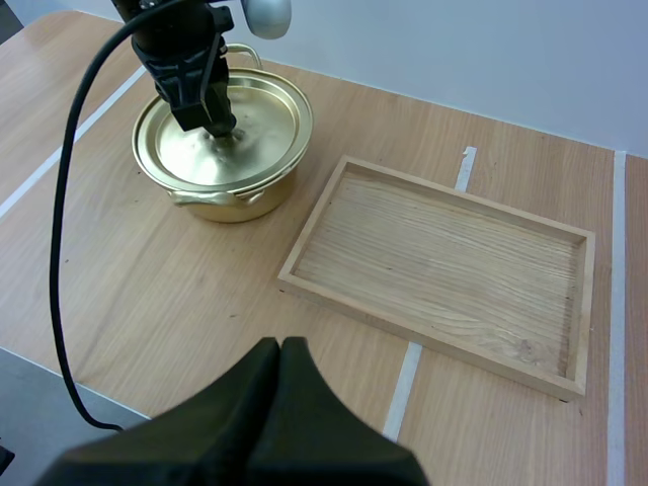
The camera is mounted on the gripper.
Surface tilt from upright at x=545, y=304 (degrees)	90 degrees
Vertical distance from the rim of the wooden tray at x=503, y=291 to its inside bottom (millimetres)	16 millimetres
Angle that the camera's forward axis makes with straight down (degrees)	31 degrees
